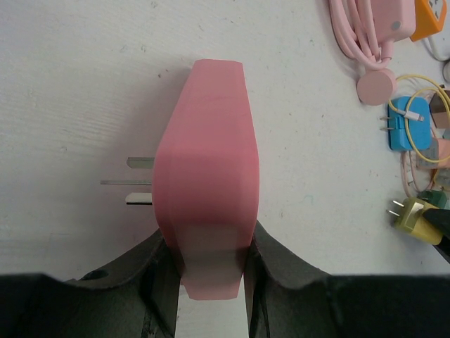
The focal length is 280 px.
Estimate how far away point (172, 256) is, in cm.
10.5
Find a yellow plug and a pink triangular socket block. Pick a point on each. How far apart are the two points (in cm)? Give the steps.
Yellow plug: pixel (410, 222), depth ~ 32.1 cm
Pink triangular socket block: pixel (207, 163), depth ~ 7.6 cm
Offset in the image plane ~ 22.8 cm
Depth offset = 32.1 - 7.6 = 24.5 cm
Total distance = sqrt(offset in the image plane**2 + depth offset**2) = sqrt(22.8**2 + 24.5**2) = 33.5 cm
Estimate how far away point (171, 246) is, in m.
0.096
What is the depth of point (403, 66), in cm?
35.6
